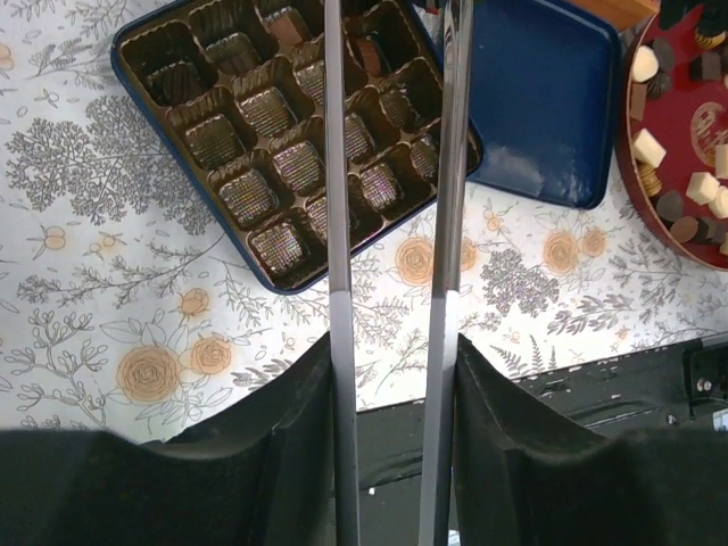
> Next, the distance between the point at (634, 96) and the point at (290, 347). I need it in millimetres. Format: JSON
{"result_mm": 392}
> How far apart, point to point, are the point at (96, 139) and the point at (345, 454) in millimetres? Format: JSON
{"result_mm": 308}
> Is the point at (546, 129) more remote from the camera than the point at (96, 139)? Format: JSON
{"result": true}
> Okay, the point at (345, 454) versus the point at (576, 206): which one's closer to the camera? Format: JSON
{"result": "point at (345, 454)"}
> Where along the depth axis is the point at (544, 74), counting from the camera in millimetres? Format: JSON
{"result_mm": 442}
> The point at (544, 74) is how far from the point at (576, 206) in millimetres? Format: JSON
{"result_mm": 126}
> Can you tell me whether the point at (634, 96) or the point at (290, 347) is closer to the camera? Format: JSON
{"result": "point at (290, 347)"}
